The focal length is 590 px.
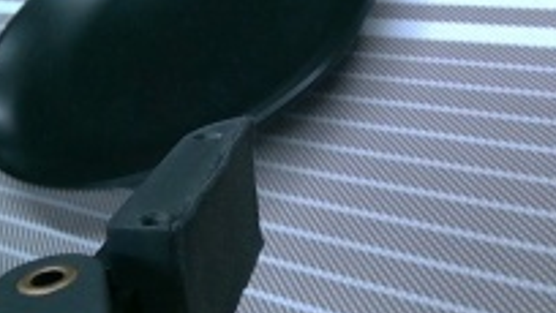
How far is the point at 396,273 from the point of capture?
0.641 feet

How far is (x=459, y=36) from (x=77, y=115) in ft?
0.609

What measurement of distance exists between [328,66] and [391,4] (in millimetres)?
69

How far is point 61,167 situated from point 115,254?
204 mm

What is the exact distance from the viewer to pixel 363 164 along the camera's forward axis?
0.744 feet

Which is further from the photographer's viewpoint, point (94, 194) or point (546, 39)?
point (94, 194)

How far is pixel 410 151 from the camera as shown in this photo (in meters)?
0.222

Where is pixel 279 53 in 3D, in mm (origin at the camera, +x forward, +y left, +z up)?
(276, -2, 48)

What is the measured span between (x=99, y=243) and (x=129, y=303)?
192mm

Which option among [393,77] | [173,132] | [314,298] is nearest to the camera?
[314,298]

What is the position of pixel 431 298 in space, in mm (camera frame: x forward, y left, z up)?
(185, -49, -45)

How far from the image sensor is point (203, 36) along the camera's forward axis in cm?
30.8

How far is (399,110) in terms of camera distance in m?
0.235

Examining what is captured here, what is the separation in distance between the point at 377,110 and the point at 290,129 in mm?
38

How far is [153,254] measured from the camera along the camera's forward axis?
75 millimetres

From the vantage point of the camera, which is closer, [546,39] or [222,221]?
[222,221]

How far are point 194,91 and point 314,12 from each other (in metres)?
0.067

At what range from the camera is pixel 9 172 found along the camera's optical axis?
0.867 ft

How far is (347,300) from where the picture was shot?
0.198m

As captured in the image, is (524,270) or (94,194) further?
(94,194)

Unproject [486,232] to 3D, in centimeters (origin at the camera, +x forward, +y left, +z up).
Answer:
(18.9, -6.9, -2.6)

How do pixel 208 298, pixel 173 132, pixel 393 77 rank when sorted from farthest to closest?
1. pixel 173 132
2. pixel 393 77
3. pixel 208 298

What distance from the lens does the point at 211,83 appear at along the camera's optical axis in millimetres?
283
